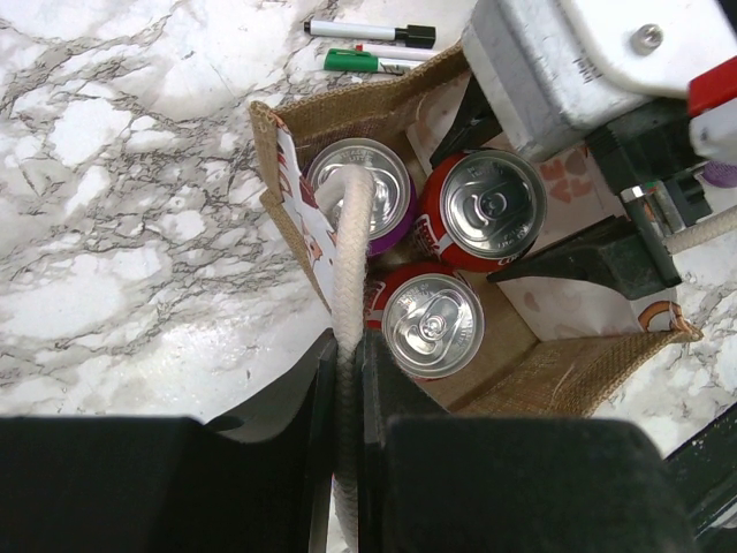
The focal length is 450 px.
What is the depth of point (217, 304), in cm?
32.7
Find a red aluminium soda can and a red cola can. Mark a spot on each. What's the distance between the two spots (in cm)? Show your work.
Red aluminium soda can: pixel (481, 201), depth: about 23.9 cm
Red cola can: pixel (426, 310), depth: about 23.3 cm
Offset across the image: about 6.5 cm
Depth offset = 23.9 - 23.3 = 0.6 cm
Total distance = sqrt(offset across the image^2 + depth offset^2) = sqrt(6.5^2 + 0.6^2) = 6.5 cm
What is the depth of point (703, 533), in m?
0.375
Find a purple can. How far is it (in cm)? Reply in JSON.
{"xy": [395, 201], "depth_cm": 23.6}
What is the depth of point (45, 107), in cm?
31.8
